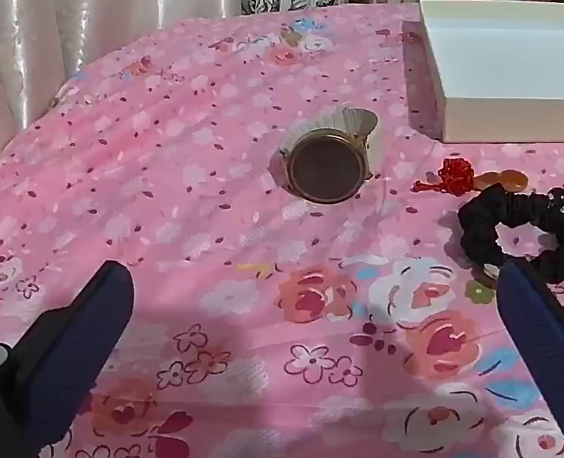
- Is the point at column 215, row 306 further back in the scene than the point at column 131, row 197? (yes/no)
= no
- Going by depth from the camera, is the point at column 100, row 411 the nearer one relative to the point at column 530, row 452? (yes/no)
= no
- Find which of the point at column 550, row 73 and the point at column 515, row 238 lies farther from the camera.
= point at column 550, row 73
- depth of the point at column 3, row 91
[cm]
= 35.1
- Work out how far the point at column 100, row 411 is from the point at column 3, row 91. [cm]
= 33.5
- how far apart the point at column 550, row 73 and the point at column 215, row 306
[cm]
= 33.9
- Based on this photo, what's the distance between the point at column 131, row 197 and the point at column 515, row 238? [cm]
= 22.2
